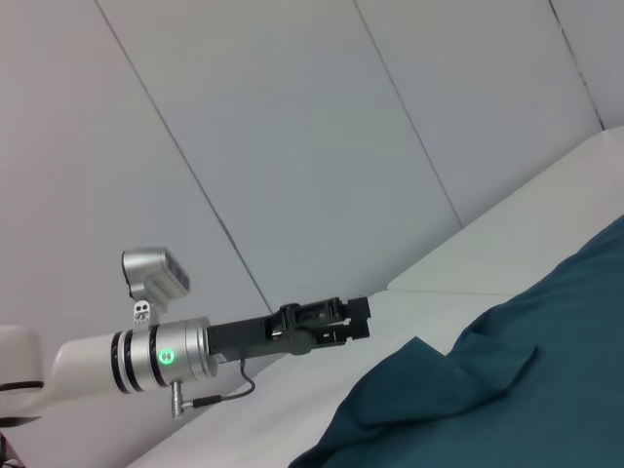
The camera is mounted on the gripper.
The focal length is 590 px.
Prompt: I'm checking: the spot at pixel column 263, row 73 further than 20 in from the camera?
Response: Yes

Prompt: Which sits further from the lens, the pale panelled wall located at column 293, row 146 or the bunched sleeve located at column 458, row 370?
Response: pale panelled wall

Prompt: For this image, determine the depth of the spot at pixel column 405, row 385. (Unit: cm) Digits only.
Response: 54.8

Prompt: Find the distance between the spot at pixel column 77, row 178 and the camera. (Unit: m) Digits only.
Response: 0.848

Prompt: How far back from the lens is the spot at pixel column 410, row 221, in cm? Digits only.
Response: 105.0

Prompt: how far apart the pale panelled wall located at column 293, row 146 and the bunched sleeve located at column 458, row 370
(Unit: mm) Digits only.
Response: 522

